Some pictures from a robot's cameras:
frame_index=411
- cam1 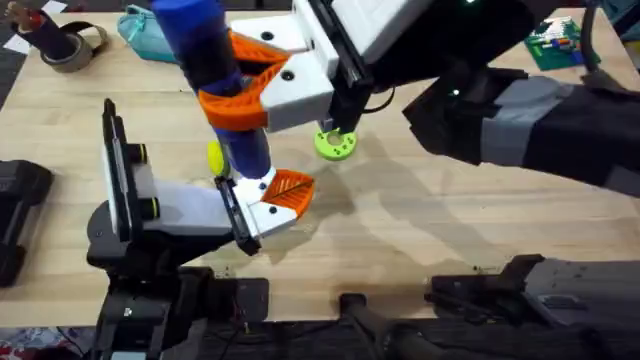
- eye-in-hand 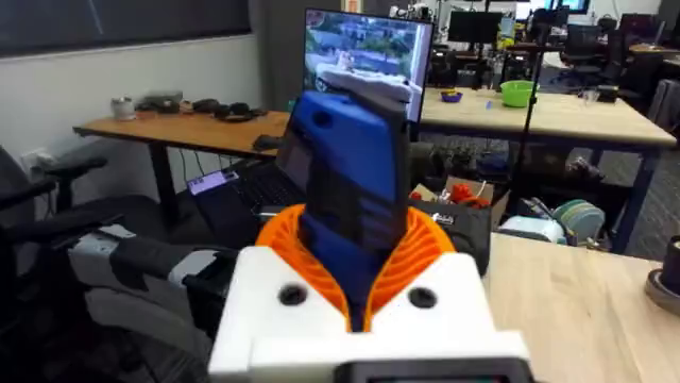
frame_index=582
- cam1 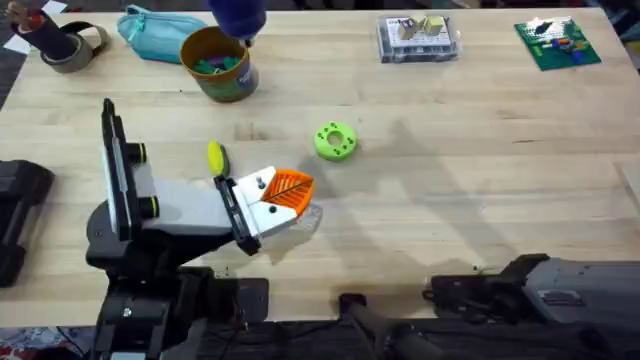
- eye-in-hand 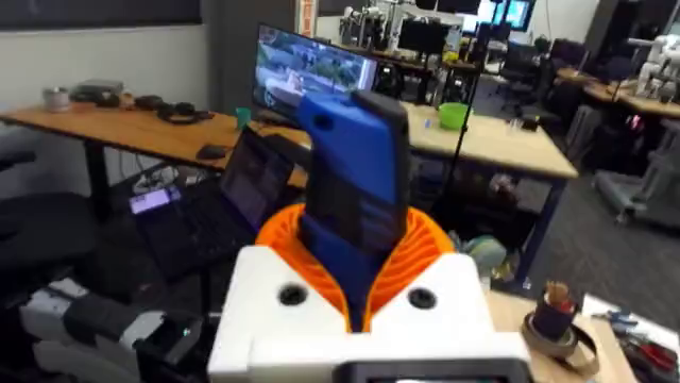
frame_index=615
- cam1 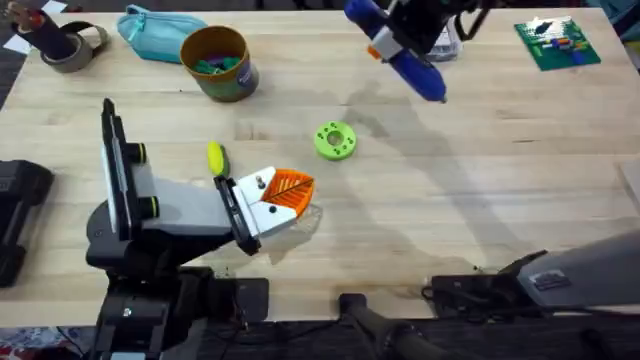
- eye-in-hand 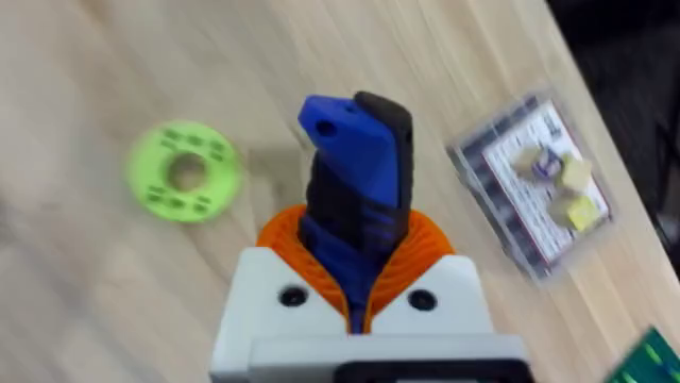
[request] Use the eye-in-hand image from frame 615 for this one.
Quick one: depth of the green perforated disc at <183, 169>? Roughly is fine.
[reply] 0.3m.
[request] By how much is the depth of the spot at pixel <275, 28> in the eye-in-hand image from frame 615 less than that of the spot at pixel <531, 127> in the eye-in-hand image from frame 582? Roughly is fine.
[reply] 2.4m.
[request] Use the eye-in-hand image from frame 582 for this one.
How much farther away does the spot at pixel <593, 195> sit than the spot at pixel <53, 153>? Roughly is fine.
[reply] 1.5m.
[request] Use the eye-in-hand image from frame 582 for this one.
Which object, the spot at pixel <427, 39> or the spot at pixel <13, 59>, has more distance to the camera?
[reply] The spot at pixel <427, 39>.
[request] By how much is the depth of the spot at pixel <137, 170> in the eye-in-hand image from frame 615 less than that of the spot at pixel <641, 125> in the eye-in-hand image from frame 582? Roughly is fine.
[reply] 3.7m.
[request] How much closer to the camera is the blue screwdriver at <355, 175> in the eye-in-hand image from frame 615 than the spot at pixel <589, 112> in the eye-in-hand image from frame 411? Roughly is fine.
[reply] 2.1m.
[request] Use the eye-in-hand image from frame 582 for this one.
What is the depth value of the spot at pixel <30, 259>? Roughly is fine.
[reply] 1.4m.
